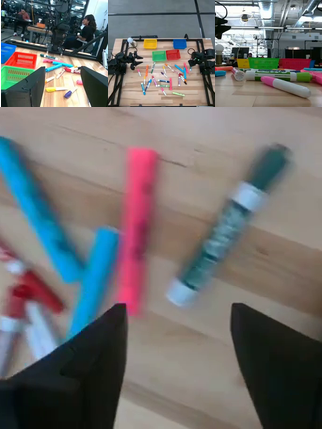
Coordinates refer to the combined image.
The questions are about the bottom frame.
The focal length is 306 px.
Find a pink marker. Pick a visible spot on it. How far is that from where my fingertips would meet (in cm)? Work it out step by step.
Where the fingertips would meet: pixel (179, 312), depth ≈ 10.9 cm
Pink marker: pixel (134, 222), depth ≈ 21.6 cm
Forward = object depth − fingertip depth = 21.6 − 10.9 = 10.7 cm
Right of the fingertips ≈ -2.1 cm
Down from the fingertips ≈ -4.6 cm
Distance = √(forward² + right² + down²) = √(10.7² + (-2.1)² + (-4.6)²) = 11.8 cm
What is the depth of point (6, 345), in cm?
26.0
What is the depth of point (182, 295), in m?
0.218
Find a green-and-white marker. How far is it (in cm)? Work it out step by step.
Location: (230, 227)
Edge pixels: (175, 304), (283, 146)
Size in pixels = √((283 − 175)² + (304 − 146)²) = 191 px
Actual size ≈ 12.5 cm
Distance from the camera = focal length × actual size / size in pixels = 306 × 12.5 / 191 = 20.0 cm
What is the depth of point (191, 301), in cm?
22.6
